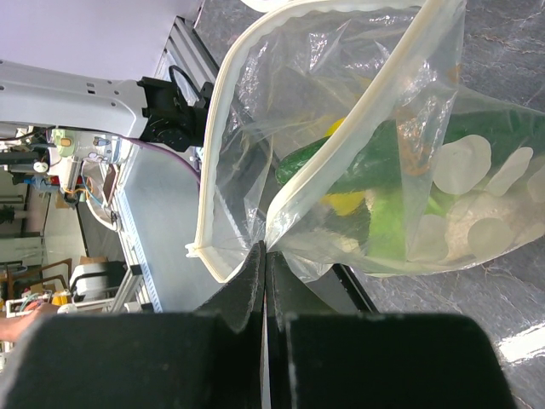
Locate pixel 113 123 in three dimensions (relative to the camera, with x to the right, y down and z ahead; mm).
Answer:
(-202, -105, 426)

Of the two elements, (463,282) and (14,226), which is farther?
(14,226)

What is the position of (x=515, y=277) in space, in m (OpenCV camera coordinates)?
(0.198, 0.058, 0.266)

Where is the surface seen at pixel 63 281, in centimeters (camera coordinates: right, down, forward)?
(-267.8, 98.4, 425.9)

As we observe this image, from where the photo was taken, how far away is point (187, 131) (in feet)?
1.584

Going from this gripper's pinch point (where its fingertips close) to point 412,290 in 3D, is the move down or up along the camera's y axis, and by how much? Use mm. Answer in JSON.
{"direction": "down", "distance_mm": 63}

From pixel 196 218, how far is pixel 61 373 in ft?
2.034

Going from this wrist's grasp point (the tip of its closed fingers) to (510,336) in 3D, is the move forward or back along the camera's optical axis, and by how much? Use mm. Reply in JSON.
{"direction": "forward", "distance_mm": 120}

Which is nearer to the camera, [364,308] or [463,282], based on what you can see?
[463,282]

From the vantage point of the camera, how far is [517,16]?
10.41 inches

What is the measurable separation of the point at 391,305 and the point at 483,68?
0.237 meters

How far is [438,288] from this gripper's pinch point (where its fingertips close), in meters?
0.234

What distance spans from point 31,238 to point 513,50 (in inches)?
224.80

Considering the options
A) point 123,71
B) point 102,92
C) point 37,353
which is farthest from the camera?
point 123,71

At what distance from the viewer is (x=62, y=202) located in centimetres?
454.3

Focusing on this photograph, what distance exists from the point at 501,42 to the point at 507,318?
8.96 inches

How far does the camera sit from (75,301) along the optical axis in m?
2.867

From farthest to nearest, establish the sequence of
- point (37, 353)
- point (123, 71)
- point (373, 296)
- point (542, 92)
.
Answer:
point (123, 71) → point (373, 296) → point (542, 92) → point (37, 353)

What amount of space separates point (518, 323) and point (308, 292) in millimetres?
267

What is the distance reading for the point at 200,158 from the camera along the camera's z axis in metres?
0.620

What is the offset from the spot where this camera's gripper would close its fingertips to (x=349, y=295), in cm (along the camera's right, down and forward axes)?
(9.3, 8.3, 23.6)

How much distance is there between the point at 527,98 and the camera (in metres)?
0.260

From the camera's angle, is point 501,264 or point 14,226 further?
point 14,226

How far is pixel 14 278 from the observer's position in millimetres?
4257

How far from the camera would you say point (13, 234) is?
15.047 ft

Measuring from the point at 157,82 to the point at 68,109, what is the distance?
12.4 centimetres

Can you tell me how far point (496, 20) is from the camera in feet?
0.901
